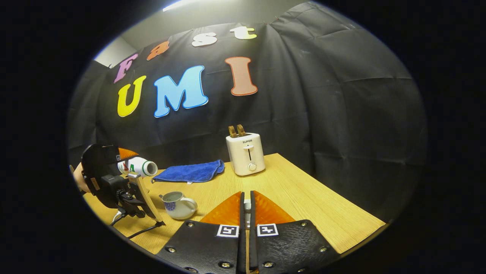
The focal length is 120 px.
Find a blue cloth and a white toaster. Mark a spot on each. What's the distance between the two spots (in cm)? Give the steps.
Blue cloth: pixel (196, 173), depth ~ 46.5 cm
White toaster: pixel (245, 150), depth ~ 43.8 cm
Difference in the image plane ~ 23.5 cm
Depth difference = 46.5 - 43.8 = 2.7 cm
Distance = sqrt(difference in the image plane**2 + depth difference**2) = sqrt(23.5**2 + 2.7**2) = 23.7 cm
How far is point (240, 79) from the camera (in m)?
0.657
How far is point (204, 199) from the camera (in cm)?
30.7
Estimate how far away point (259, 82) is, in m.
0.680
